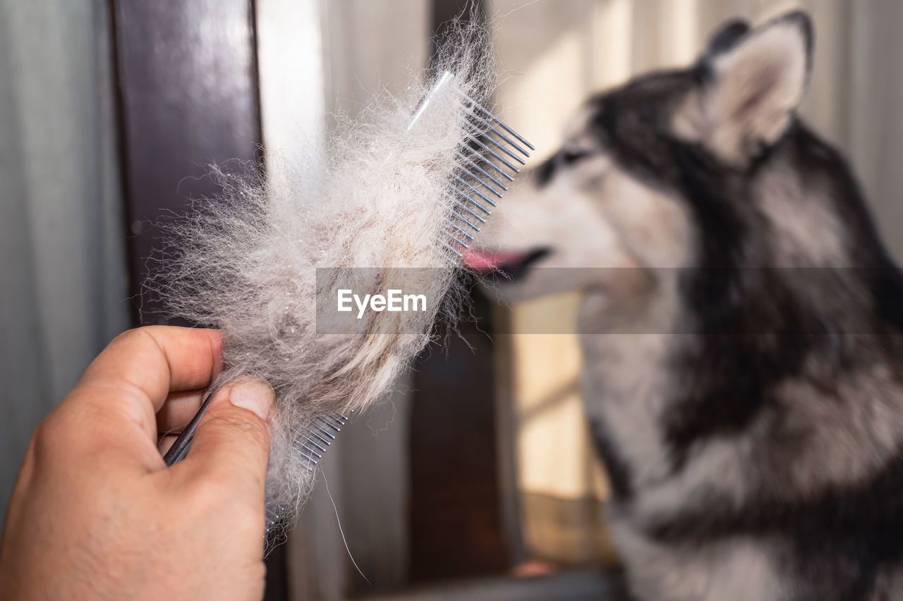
**Next, the distance between the metal grooming comb at [460, 222] and pixel [323, 364]. Round it. Answer in a sentence.**
I'd say 7 centimetres.

**From this vantage point, how far off is pixel [435, 244]? Round it. Tell me briefly.**
Somewhere near 20 centimetres.

**Quick one: depth of the clump of dog fur at [329, 230]? Round it. Tell me briefly.**
Maybe 19 centimetres.

